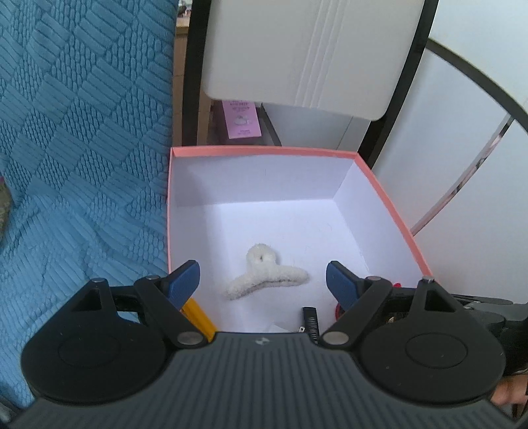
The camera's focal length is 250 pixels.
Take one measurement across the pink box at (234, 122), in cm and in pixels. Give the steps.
True span: about 19.0 cm
Edge pixels: (216, 122), (258, 122)
Span in the image = 258 - 216 = 42 px
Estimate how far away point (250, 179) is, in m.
0.39
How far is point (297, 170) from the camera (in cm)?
39.5
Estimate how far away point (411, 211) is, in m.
0.41
